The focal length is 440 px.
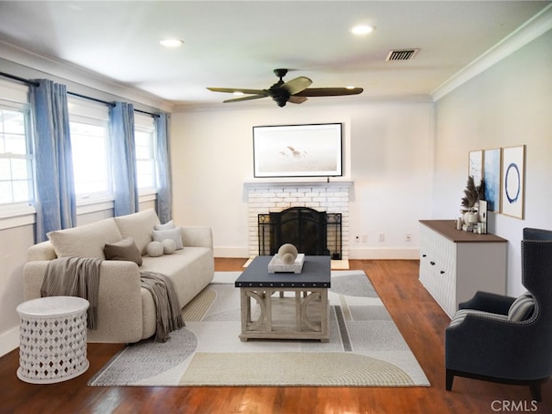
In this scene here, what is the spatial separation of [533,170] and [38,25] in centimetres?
361

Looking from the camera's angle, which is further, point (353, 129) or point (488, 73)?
point (353, 129)

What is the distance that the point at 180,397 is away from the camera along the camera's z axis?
105 inches

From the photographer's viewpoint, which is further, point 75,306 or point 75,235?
point 75,235

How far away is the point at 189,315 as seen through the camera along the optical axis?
4.16 m

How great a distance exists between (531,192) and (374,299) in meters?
1.91

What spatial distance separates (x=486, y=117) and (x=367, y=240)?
2.86m

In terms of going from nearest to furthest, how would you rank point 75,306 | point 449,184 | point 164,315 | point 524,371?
point 524,371
point 75,306
point 164,315
point 449,184

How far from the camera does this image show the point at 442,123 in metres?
5.85

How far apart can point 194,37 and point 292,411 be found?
8.74 ft

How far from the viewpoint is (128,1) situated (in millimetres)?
2604

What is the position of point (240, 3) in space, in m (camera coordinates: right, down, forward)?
(-0.21, -1.21, 2.63)

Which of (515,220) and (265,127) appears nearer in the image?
(515,220)

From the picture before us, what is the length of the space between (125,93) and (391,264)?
4.16 metres

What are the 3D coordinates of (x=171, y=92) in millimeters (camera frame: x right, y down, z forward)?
(-1339, -1463, 5668)

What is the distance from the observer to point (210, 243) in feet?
17.2

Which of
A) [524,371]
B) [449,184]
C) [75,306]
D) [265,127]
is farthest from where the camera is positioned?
[265,127]

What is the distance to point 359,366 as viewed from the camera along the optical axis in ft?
9.91

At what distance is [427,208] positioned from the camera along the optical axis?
6.44 meters

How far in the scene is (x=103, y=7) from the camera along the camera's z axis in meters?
2.71

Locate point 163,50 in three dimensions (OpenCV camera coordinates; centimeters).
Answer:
(-93, -130, 370)

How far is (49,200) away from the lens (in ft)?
12.8

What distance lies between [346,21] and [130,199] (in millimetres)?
3381
